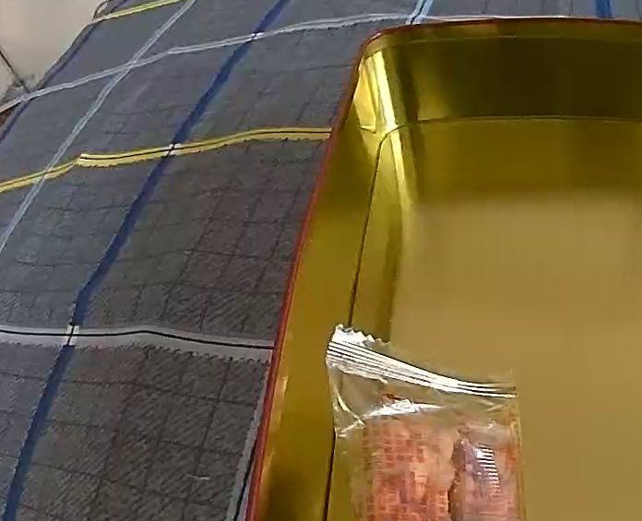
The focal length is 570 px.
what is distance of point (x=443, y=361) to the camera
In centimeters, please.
16.6 centimeters
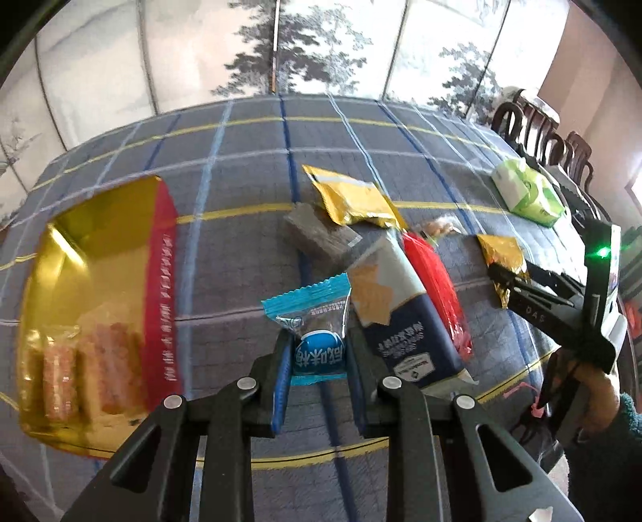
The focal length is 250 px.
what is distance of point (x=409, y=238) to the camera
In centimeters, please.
19.1 centimeters
